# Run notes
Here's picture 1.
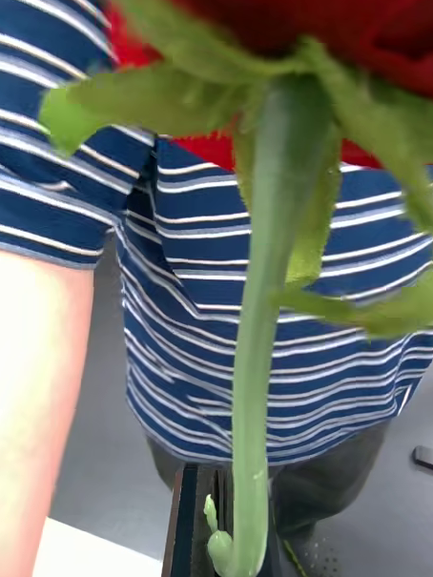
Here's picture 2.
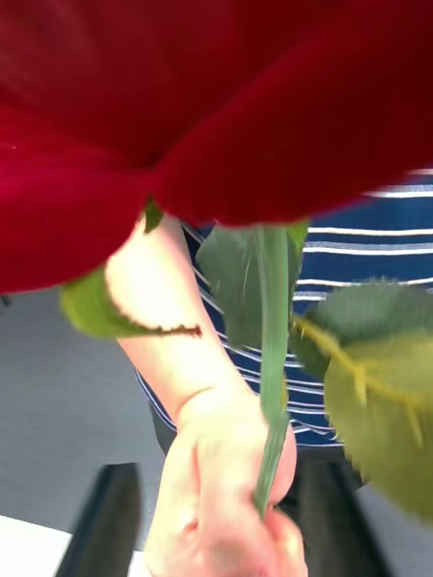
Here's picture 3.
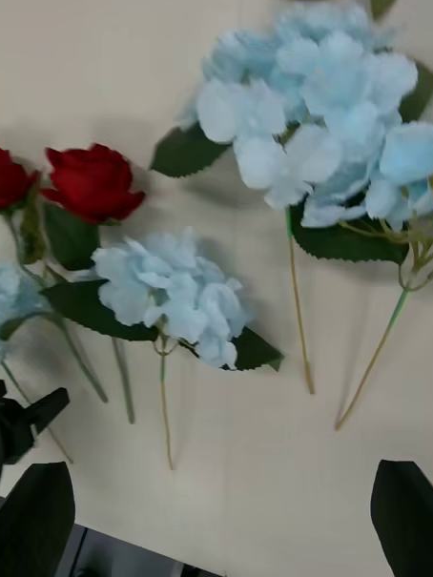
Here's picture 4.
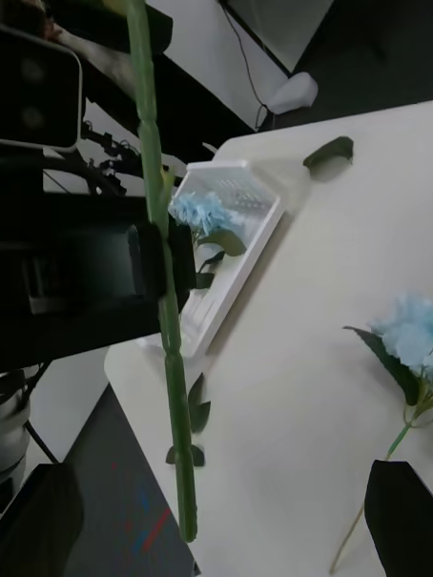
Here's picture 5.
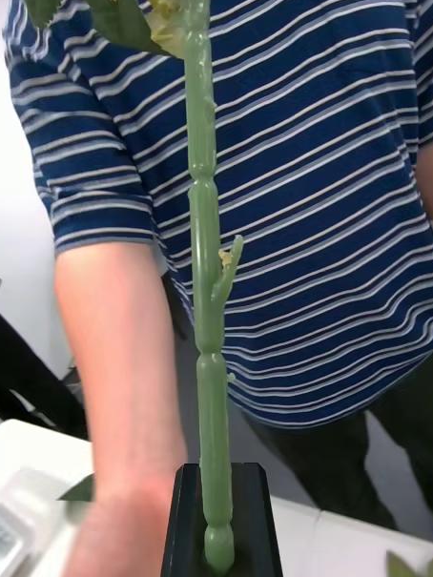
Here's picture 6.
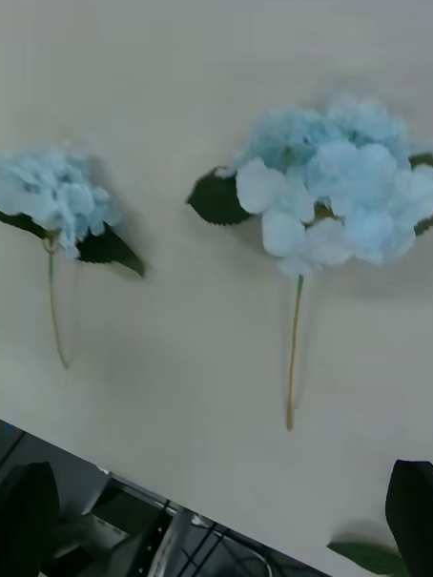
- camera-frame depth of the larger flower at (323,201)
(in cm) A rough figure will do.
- 24 centimeters from the camera.
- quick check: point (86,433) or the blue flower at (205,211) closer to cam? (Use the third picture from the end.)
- It looks like the blue flower at (205,211) is nearer.
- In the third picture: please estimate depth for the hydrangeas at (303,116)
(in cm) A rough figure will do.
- Looks like 24 centimeters.
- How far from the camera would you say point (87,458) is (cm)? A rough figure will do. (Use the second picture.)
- Looks like 127 centimeters.
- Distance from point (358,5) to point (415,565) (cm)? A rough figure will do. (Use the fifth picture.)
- Looks like 55 centimeters.
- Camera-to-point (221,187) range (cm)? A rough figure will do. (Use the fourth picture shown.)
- The camera is 77 centimeters from point (221,187).
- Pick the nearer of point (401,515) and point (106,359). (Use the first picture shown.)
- Point (401,515) is nearer.
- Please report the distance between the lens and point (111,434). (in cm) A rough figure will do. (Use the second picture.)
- Looks like 133 centimeters.
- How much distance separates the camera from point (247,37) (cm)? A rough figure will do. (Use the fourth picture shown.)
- Depth: 227 centimeters.
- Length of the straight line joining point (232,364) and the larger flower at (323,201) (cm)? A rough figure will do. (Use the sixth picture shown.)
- It comes to 23 centimeters.
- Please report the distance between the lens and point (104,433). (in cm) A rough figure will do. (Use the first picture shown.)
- 139 centimeters from the camera.
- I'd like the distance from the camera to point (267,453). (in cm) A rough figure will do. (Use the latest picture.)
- It's about 41 centimeters away.
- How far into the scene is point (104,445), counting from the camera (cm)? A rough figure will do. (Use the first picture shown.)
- Estimated at 134 centimeters.
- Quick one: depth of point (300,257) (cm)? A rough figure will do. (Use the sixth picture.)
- It's 26 centimeters away.
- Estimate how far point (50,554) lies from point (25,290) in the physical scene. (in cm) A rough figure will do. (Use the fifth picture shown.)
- Looks like 198 centimeters.
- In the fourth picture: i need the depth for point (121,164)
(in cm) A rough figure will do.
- Looks like 123 centimeters.
